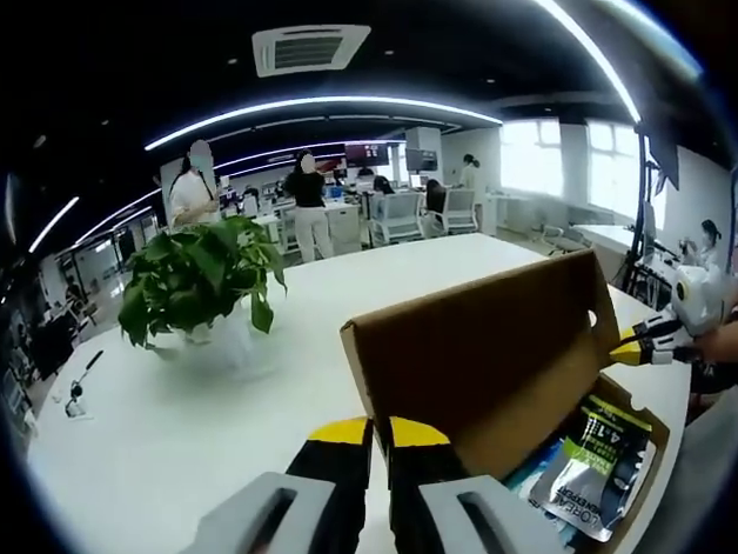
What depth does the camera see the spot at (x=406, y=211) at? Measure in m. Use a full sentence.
The spot at (x=406, y=211) has a depth from the camera of 2.724 metres.
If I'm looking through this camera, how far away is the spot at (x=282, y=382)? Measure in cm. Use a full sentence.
The estimated depth of the spot at (x=282, y=382) from the camera is 38.5 centimetres.
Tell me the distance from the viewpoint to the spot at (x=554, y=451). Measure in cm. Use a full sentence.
From the lens, the spot at (x=554, y=451) is about 15.2 centimetres away.
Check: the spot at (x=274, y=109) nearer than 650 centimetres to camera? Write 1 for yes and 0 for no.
1
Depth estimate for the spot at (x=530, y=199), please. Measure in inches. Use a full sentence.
The depth of the spot at (x=530, y=199) is 151.4 inches.
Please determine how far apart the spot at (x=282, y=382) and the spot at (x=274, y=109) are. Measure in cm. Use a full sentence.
Going straight from the spot at (x=282, y=382) to the spot at (x=274, y=109) covers 466.5 centimetres.
